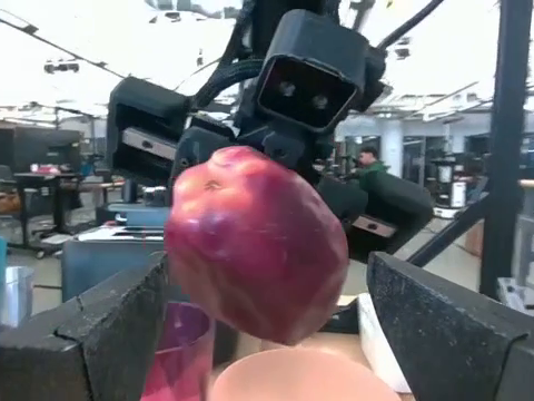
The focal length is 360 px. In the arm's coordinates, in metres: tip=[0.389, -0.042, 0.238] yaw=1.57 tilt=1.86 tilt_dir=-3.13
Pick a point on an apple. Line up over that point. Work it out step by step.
Apple: at (257, 245)
Going straight down, the gripper lands at: (271, 266)
Error right in the image ≈ -0.004 m
Error up in the image ≈ 0.000 m
Image right, in the arm's axes = (cos(yaw), sin(yaw)) = (cos(1.57), sin(1.57)) = (0.001, 1.000)
Image up, in the arm's axes = (-sin(yaw), cos(yaw)) = (-1.000, 0.001)
Move = error right × image right + error up × image up = -0.004 × (0.001, 1.000) + 0.000 × (-1.000, 0.001) = (0.000, -0.004) m
Target = tip + move = (0.389, -0.042) + (0.000, -0.004) = (0.389, -0.046) m
Length of the move = √(0.000² + (-0.004)²) = 0.004 m
Lined up already (within 0.02 m)? 0.004 < 0.02, so yes
